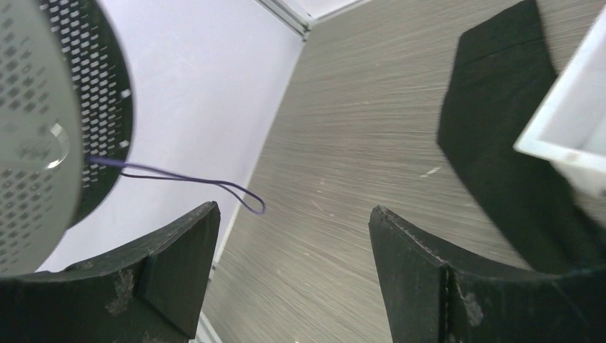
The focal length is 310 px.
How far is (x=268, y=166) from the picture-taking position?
66.8 cm

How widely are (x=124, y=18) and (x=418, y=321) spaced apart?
727 mm

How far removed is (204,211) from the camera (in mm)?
132

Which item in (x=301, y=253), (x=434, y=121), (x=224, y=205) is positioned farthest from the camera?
(x=224, y=205)

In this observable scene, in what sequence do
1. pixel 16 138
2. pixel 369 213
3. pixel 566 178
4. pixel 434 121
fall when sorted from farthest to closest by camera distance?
pixel 369 213
pixel 434 121
pixel 566 178
pixel 16 138

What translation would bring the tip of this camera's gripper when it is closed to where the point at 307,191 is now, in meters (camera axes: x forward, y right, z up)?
(0.385, 0.017, -0.009)

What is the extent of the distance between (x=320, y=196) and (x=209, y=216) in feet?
1.23

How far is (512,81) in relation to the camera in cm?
31.9

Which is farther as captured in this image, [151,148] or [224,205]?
[224,205]

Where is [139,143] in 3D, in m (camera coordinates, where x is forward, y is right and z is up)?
(0.649, -0.337, 0.066)

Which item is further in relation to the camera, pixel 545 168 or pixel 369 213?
pixel 369 213

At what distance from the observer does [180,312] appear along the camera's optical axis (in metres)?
0.10

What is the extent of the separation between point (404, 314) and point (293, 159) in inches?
20.06

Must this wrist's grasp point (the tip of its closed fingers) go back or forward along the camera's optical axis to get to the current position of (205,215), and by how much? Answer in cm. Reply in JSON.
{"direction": "back", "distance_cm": 1.8}

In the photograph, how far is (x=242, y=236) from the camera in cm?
64.7

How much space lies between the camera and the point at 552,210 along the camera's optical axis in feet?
0.80

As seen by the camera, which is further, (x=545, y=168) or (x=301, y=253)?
(x=301, y=253)

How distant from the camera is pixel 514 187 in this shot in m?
0.27

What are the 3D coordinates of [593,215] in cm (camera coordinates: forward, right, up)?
(24.3, 23.4, -3.2)

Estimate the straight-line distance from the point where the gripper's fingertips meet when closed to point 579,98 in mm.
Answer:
240

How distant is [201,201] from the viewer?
74.4 cm

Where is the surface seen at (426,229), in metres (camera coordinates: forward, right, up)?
(0.347, 0.143, -0.061)

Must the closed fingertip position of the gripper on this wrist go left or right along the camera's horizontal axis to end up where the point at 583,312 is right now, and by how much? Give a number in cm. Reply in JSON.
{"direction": "right", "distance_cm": 4.3}

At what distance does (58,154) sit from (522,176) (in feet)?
1.07

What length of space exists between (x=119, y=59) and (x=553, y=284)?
19.5cm

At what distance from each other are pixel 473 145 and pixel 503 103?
5.2 cm

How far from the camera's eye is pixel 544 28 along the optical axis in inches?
12.73
